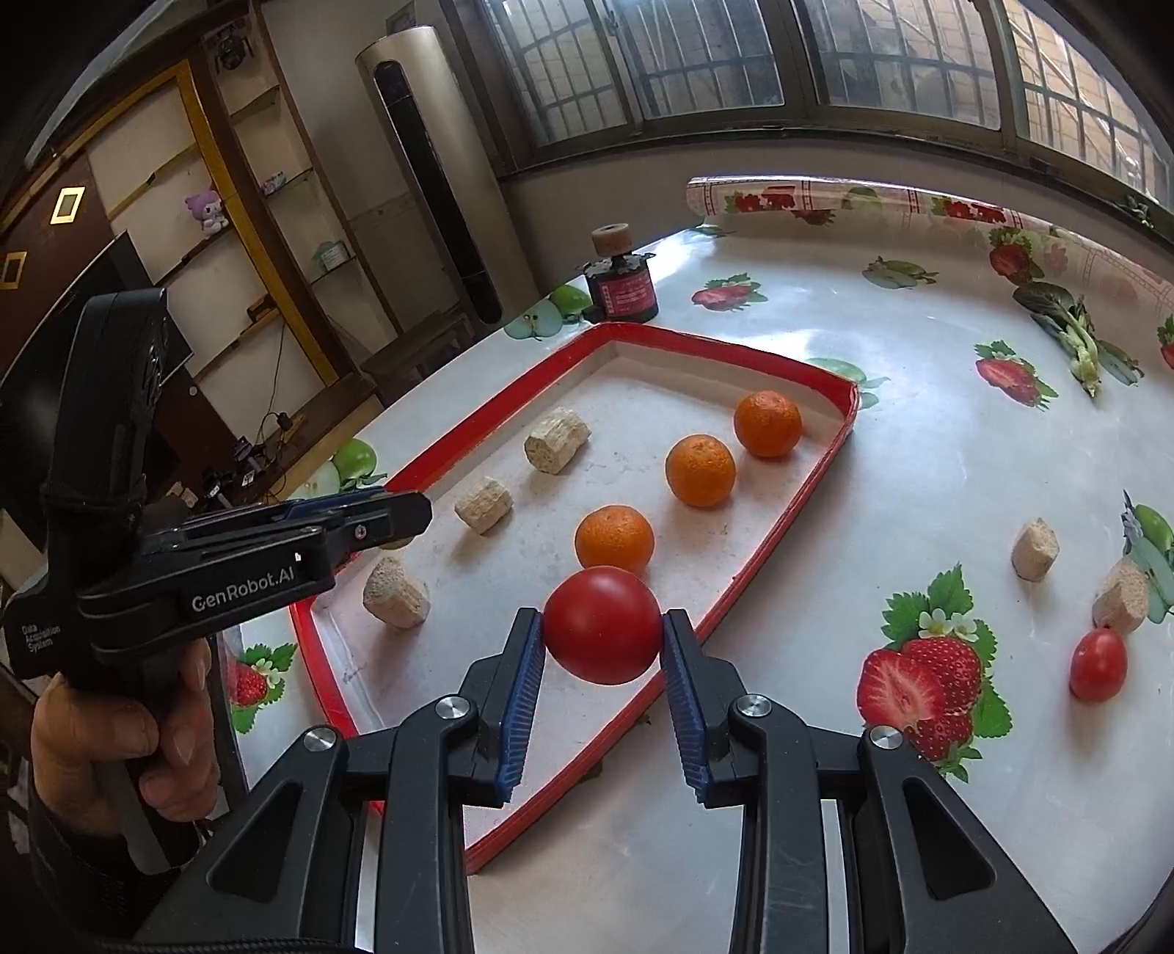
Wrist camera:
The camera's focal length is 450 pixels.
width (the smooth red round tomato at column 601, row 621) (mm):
32
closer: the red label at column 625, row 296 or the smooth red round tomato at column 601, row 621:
smooth red round tomato
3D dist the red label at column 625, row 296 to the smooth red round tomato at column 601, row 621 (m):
0.331
